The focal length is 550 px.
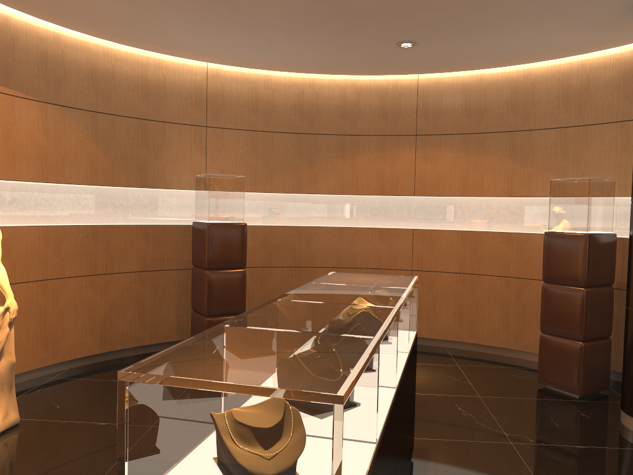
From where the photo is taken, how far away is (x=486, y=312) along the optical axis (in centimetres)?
647

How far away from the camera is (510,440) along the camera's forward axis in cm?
402

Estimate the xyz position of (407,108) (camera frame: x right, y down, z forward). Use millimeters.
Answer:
(1113, -1584, 6739)

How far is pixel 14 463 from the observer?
349 centimetres

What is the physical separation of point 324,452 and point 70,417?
12.0 ft

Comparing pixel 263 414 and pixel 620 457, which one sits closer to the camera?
pixel 263 414

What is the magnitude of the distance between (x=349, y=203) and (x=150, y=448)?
5634 mm

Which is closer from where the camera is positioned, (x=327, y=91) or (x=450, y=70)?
(x=450, y=70)

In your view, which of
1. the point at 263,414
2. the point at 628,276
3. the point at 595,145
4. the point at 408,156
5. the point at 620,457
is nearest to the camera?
the point at 263,414

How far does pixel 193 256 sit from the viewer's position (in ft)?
19.4

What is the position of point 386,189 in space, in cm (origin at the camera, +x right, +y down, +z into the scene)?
(87, -60, 683)

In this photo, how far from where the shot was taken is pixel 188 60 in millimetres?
6256

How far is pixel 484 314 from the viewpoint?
647 centimetres

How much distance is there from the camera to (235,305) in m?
5.80

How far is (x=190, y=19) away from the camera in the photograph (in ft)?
15.9

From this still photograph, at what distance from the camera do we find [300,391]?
1301mm

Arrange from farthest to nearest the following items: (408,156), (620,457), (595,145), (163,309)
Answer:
(408,156), (163,309), (595,145), (620,457)

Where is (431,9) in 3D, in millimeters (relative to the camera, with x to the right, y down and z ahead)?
(943, -1863, 4483)

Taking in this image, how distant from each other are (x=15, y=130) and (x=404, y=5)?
3527 millimetres

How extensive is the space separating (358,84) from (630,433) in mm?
4683

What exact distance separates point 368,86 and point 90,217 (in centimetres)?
359

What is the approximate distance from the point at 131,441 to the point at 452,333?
5696 mm

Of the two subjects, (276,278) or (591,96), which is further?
(276,278)
